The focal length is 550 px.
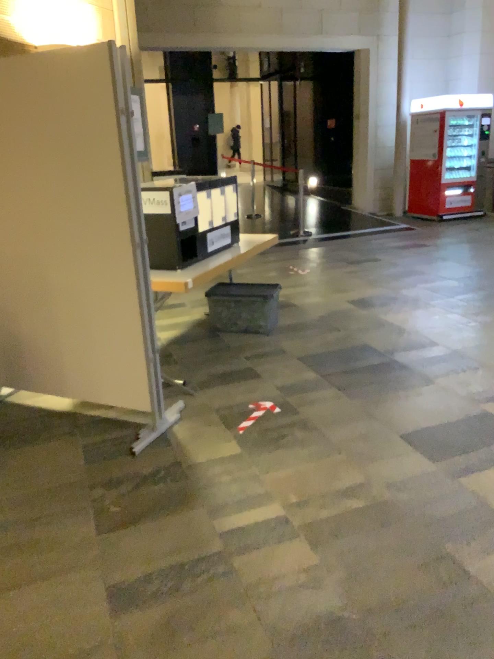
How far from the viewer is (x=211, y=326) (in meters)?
4.62

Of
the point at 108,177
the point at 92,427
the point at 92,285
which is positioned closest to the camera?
the point at 108,177

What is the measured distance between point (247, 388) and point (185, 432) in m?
0.63

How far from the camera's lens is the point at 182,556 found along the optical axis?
2100 mm

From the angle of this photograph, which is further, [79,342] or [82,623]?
[79,342]

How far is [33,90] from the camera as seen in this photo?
105 inches

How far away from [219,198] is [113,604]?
2.88 metres

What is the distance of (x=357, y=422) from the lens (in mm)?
3012

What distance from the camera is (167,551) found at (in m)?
2.13

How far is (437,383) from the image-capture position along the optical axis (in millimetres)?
3432

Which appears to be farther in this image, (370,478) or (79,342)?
(79,342)

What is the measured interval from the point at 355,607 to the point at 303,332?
276 cm

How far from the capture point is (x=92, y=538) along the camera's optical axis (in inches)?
87.4

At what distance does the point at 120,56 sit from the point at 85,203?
2.29 feet

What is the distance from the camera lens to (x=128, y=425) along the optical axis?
3.13m

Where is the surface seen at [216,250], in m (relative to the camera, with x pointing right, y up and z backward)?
(-0.21, 0.52, -3.95)

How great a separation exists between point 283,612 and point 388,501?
0.74 meters

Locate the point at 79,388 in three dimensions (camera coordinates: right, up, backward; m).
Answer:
(-0.95, -0.38, -3.16)

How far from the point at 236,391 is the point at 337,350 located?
3.07 ft

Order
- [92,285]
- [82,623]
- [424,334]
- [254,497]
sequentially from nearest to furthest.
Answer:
[82,623]
[254,497]
[92,285]
[424,334]

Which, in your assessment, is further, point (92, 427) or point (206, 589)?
point (92, 427)

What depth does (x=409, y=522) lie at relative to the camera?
2.20 m

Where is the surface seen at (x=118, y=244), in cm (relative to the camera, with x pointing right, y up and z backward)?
(-63, 39, -273)
